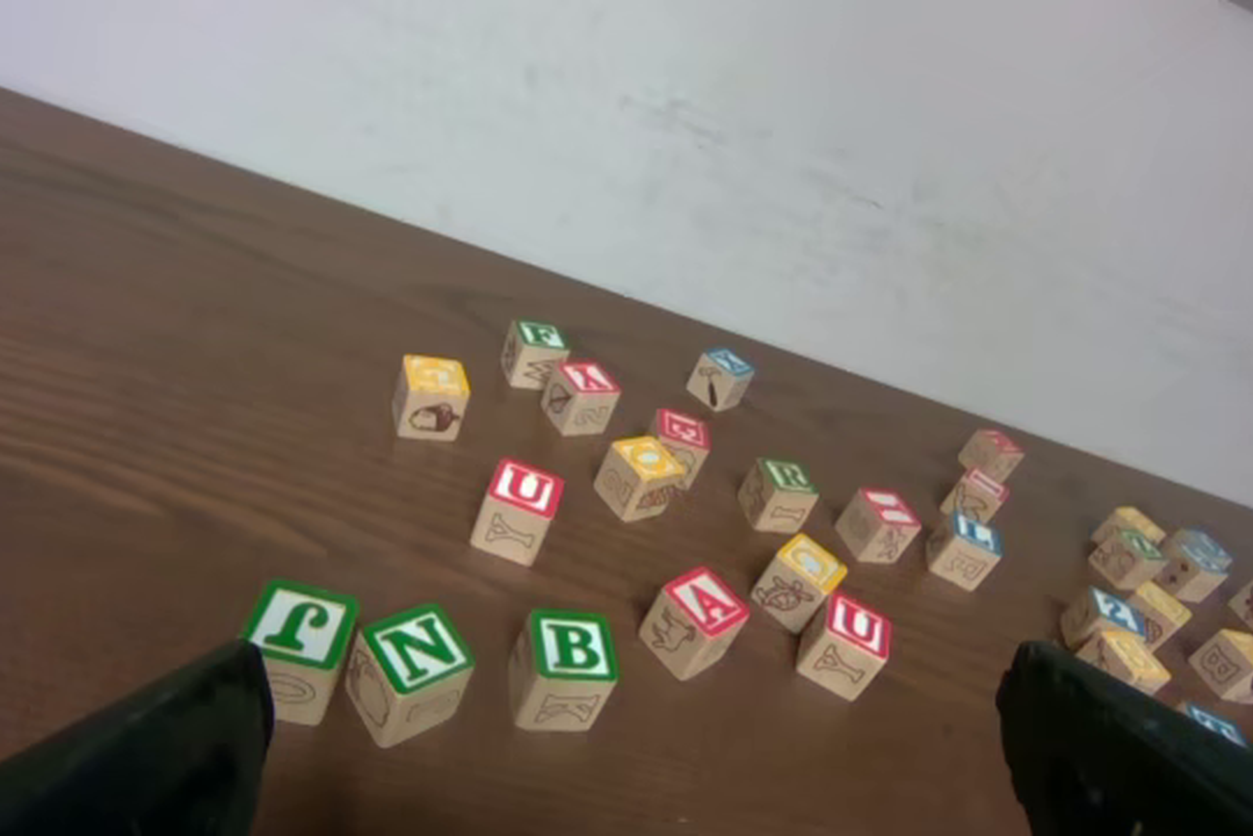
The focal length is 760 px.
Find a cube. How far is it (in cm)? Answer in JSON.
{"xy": [523, 498], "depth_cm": 32.3}
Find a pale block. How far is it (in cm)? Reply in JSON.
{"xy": [801, 577], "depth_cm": 35.4}
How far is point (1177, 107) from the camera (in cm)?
56.2
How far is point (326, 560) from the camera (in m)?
0.298
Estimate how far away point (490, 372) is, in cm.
45.3
